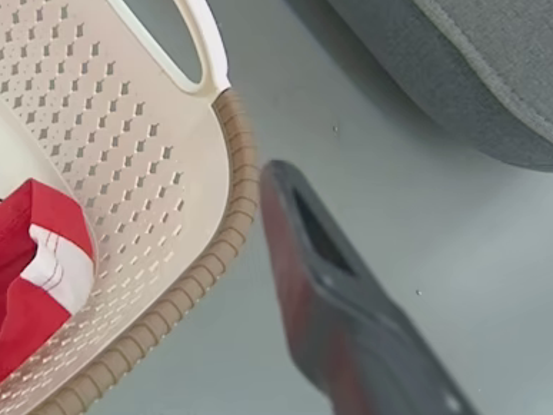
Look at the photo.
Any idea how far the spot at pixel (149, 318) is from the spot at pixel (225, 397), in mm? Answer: Somewhere around 191 millimeters.
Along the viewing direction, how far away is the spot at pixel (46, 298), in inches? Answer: I'd say 12.3 inches.
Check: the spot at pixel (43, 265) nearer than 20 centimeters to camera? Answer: Nope.
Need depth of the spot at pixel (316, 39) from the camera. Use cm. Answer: Roughly 55.5 centimeters.
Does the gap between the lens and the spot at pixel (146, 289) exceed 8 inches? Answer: Yep.
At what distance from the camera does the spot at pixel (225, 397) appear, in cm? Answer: The spot at pixel (225, 397) sits about 41.1 centimeters away.
